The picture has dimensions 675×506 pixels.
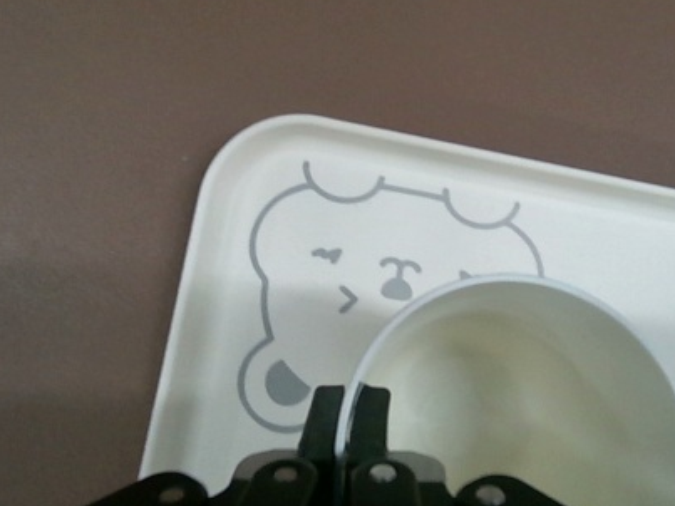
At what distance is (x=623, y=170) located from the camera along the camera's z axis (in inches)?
9.31

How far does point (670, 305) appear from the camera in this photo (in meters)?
0.230

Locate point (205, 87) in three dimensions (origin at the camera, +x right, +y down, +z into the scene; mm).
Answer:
(-46, -58, 229)

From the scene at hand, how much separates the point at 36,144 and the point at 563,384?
186 millimetres

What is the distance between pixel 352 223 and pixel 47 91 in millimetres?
113

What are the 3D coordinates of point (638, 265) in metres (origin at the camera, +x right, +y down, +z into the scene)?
(0.110, 0.005, 0.230)

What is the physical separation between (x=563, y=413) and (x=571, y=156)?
9.9 centimetres

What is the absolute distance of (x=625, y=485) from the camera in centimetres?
16.2

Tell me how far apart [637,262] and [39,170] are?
0.212 meters

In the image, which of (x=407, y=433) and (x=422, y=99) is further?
(x=422, y=99)

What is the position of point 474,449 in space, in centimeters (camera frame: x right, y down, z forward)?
(4.4, 6.2, 20.8)

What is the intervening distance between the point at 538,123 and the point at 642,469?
0.128 metres

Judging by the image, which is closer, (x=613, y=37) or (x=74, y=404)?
(x=74, y=404)

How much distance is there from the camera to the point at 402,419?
0.210 metres

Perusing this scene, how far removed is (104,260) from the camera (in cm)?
22.3

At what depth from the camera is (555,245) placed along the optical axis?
0.750ft

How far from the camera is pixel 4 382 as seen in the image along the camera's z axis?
0.715 ft

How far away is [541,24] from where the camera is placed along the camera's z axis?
0.238 meters

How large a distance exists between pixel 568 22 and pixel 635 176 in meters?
0.065

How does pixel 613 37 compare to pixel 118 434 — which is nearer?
pixel 118 434

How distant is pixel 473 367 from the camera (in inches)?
8.14
